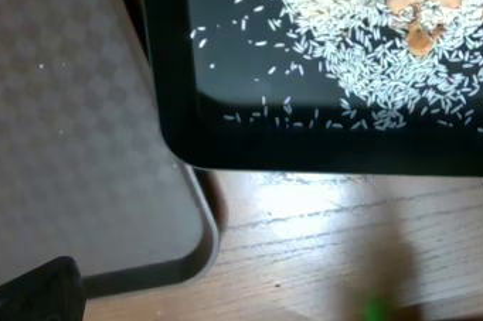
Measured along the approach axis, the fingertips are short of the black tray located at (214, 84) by 0.20 meters.
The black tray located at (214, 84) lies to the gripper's left.
